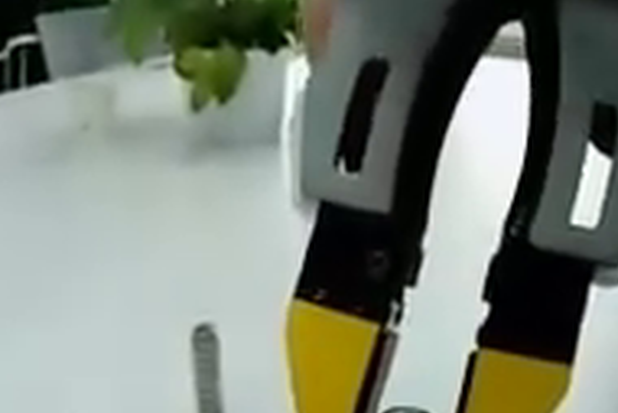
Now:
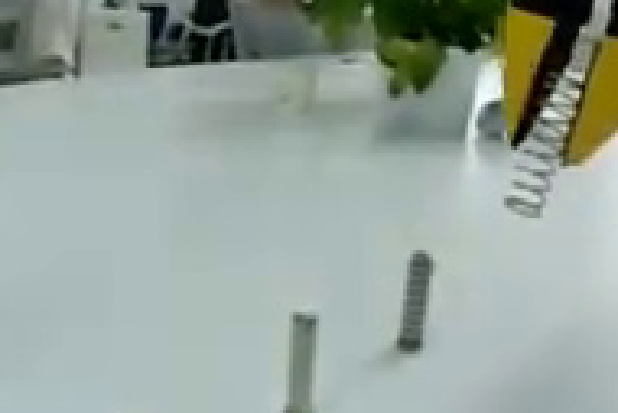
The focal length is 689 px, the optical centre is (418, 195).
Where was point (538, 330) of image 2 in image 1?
hidden
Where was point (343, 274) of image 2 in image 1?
[143, 327]
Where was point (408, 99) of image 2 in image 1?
[211, 112]
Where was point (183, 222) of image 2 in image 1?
out of view
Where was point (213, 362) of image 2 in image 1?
out of view
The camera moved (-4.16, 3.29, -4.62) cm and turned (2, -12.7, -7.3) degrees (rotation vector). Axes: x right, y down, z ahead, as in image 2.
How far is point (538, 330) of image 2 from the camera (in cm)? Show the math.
Match in image 1: hidden, so can't triangulate
Estimated depth ~ 43.1 cm
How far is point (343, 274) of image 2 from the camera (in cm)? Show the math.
Match in image 1: (143, 327)
Lens distortion: too large to triangulate
Estimated depth ~ 48.2 cm
